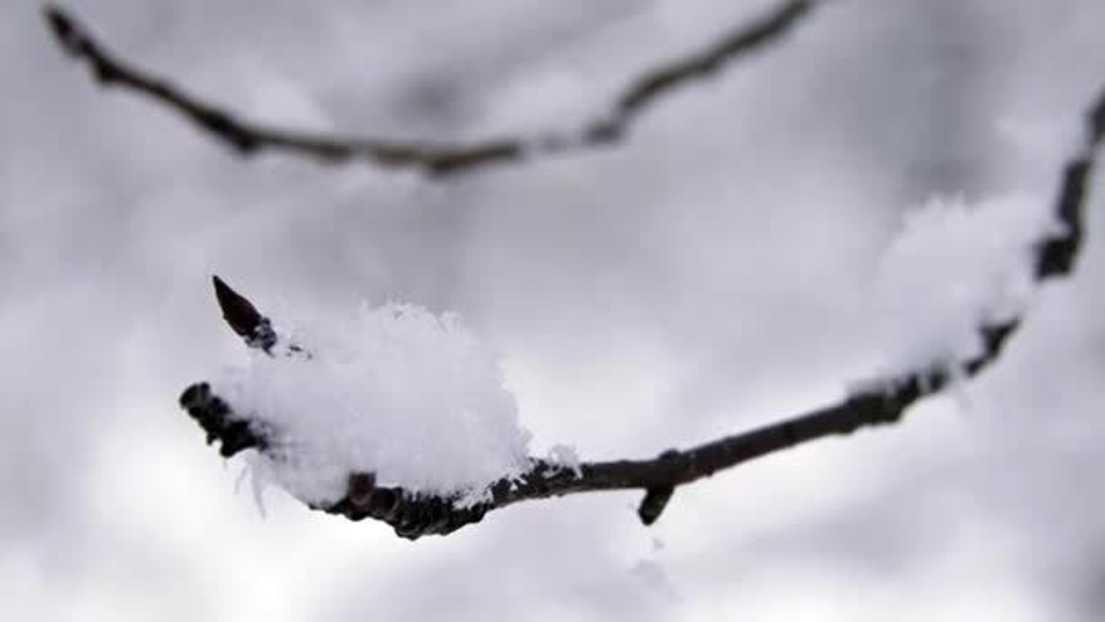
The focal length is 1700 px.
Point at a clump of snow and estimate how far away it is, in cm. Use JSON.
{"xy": [380, 406], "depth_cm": 20.5}
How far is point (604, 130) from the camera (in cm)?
15.2
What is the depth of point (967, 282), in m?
0.188
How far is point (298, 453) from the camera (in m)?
0.186
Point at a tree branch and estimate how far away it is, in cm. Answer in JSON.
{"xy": [667, 464], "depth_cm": 19.6}
